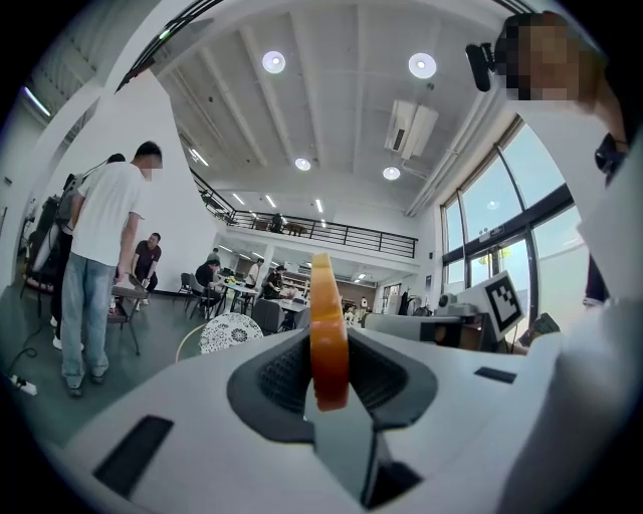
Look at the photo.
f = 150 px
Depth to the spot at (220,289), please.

280.5 centimetres

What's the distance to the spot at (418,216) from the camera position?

527.7 centimetres

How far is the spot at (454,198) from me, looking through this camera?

356.1 centimetres

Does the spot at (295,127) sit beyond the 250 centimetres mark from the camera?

Yes

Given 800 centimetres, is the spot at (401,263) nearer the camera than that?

Yes

